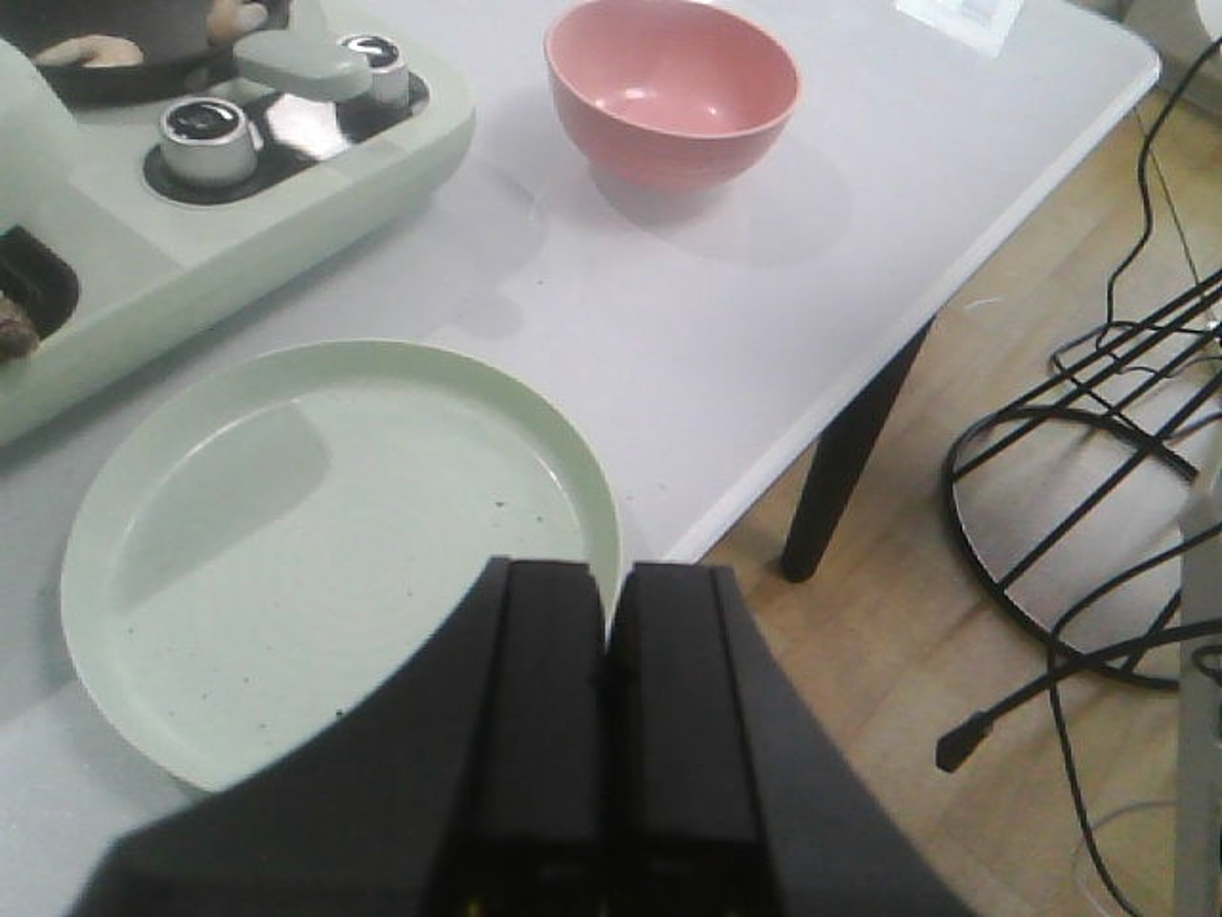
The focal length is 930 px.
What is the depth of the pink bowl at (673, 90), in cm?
50.9
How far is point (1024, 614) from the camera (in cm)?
131.5
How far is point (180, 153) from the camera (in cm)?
36.0
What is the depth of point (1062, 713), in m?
1.252
